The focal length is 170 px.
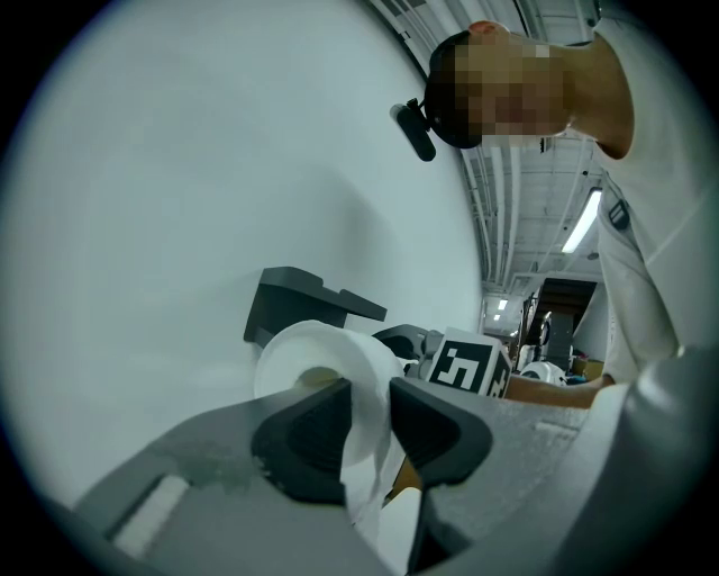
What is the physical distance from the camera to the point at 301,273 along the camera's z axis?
150mm

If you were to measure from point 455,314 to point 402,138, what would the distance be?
114.9cm

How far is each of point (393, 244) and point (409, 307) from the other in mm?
218

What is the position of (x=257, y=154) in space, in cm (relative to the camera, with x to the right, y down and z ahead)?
(-14.2, -18.2, 17.4)

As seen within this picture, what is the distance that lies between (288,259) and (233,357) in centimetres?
15.2

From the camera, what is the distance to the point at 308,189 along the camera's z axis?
0.24 m

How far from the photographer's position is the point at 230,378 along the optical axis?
0.17 meters

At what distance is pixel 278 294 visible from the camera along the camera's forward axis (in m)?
0.22

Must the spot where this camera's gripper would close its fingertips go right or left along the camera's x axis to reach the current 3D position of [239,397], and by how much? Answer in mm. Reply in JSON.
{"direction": "left", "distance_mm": 177}

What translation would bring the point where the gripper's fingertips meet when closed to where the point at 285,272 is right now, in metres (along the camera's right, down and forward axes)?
(-0.078, -0.067, 0.037)

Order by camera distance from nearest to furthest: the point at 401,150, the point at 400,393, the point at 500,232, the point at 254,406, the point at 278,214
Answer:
the point at 254,406 < the point at 400,393 < the point at 278,214 < the point at 401,150 < the point at 500,232

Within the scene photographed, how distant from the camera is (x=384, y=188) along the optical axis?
0.40 metres

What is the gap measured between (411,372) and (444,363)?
0.199ft

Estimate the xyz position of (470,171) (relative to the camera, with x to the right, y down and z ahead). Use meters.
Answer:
(0.917, -0.988, 1.126)

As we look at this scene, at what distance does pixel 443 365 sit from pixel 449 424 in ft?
0.37

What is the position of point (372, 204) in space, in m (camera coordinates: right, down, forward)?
(0.024, -0.191, 0.363)

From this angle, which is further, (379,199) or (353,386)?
(379,199)

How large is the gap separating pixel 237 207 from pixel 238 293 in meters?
0.11

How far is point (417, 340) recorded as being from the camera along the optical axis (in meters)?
0.22

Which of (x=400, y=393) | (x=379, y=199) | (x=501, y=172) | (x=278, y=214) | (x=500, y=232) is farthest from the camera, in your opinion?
(x=500, y=232)

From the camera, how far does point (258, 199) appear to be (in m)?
0.19

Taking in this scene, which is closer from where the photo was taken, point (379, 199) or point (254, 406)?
point (254, 406)

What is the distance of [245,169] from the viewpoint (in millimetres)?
167

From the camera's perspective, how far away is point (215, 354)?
6.32 inches

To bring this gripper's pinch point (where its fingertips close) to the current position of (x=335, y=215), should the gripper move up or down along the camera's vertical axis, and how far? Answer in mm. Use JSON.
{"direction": "up", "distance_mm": 184}

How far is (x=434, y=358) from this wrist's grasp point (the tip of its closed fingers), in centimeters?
9.2

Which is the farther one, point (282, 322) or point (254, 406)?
point (282, 322)
